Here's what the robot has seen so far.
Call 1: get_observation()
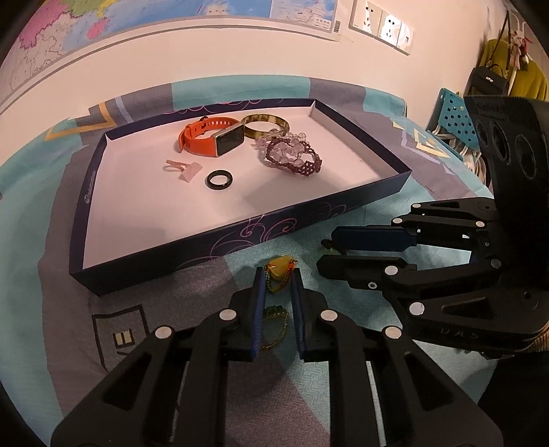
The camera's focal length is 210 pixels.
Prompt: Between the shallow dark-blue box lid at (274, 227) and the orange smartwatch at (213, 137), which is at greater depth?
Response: The orange smartwatch, it's more distant.

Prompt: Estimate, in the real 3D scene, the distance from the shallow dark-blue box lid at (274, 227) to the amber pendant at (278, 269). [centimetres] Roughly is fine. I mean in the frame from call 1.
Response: roughly 3 cm

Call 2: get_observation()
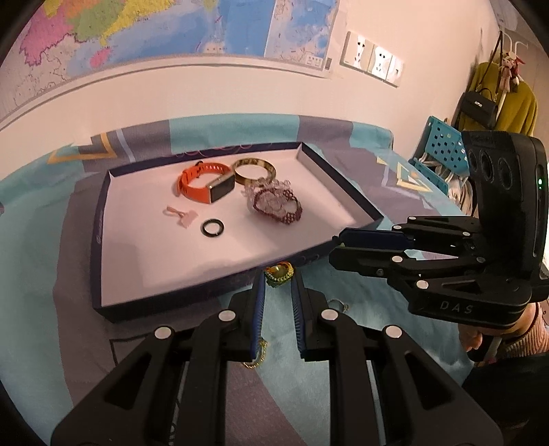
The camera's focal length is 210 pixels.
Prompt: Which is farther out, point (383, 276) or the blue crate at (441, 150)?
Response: I'd go with the blue crate at (441, 150).

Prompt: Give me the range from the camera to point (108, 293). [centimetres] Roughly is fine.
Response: It's 12 cm away.

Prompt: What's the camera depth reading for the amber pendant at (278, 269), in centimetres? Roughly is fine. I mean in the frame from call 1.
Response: About 13 cm.

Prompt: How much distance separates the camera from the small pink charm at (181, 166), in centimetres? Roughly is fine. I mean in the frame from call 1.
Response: 18 cm.

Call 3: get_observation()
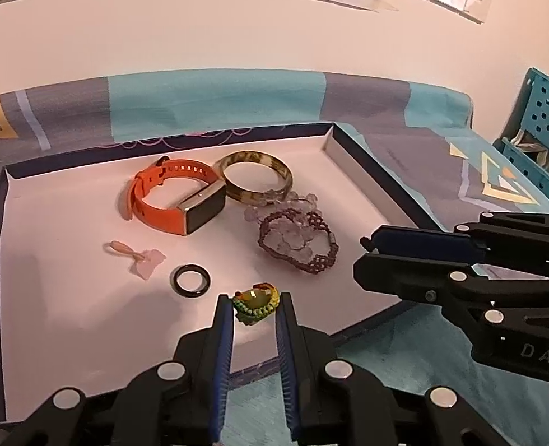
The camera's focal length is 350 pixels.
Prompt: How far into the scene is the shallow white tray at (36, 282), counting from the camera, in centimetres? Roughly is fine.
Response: Maybe 17 cm.

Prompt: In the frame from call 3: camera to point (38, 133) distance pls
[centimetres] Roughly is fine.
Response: I'd say 27 cm.

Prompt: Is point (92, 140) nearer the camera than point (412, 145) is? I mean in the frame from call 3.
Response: yes

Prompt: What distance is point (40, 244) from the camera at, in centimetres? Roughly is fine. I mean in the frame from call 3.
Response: Looks like 19 cm.

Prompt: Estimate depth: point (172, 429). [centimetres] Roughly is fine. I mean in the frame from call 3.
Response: 6 cm.

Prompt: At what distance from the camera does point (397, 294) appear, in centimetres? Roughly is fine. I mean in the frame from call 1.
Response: I'd say 8 cm.

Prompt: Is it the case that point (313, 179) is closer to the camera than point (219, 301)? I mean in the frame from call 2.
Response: no

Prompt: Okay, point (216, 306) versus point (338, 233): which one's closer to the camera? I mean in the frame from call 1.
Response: Point (216, 306), it seems.

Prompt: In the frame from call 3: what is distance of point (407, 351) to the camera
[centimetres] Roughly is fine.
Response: 20 cm from the camera.

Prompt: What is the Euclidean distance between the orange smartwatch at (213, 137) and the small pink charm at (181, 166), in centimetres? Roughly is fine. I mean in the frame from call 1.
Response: They're about 4 cm apart.

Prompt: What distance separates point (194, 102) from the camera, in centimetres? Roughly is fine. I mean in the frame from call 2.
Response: Roughly 30 cm.

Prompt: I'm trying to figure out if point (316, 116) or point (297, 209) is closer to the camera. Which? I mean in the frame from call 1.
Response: Point (297, 209) is closer.

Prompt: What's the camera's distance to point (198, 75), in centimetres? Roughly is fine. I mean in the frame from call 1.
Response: 26 cm.

